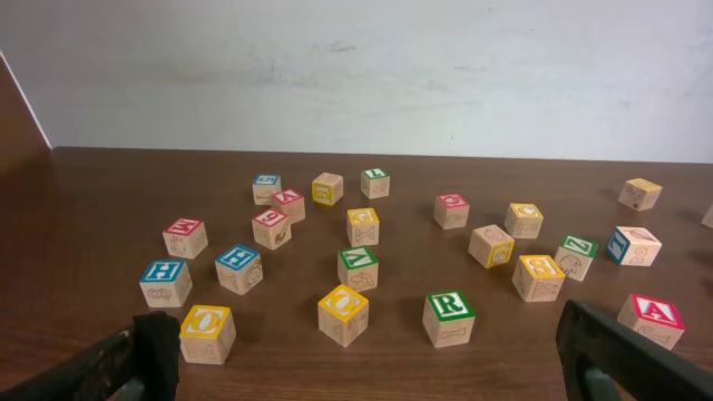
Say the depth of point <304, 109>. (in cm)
about 60.2cm
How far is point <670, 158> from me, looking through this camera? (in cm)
about 61.5cm
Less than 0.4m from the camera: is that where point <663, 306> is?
yes
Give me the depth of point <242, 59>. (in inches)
about 22.2in
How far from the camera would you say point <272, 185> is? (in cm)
about 47.3cm
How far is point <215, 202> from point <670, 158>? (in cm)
about 74.4cm
